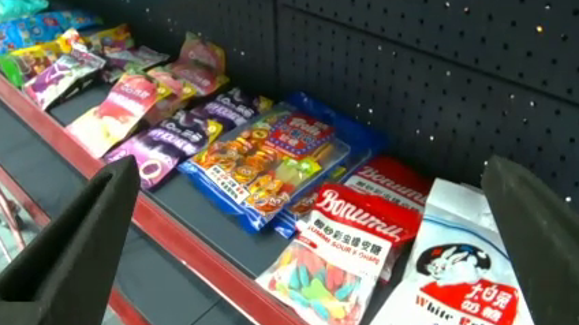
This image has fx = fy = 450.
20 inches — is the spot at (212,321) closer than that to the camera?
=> no
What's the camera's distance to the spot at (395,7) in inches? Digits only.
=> 21.6
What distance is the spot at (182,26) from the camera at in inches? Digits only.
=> 33.9
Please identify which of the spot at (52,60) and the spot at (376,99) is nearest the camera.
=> spot at (376,99)
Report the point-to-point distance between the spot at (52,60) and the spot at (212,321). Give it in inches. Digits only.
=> 23.5
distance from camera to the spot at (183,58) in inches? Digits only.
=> 34.4
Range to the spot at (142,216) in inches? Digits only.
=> 23.5
